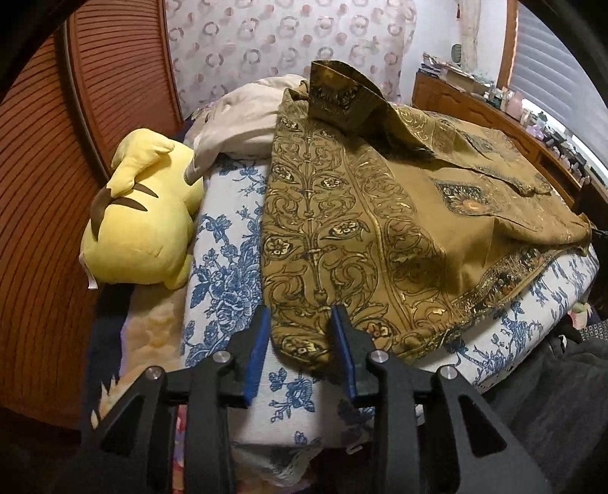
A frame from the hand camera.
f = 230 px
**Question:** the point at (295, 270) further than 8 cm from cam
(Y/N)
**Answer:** Y

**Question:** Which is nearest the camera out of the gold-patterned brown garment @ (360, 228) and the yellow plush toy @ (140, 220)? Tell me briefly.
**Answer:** The gold-patterned brown garment sits closer.

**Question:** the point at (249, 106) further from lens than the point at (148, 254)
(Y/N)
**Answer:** N

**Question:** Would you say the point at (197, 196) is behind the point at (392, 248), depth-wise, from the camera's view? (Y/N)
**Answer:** Y

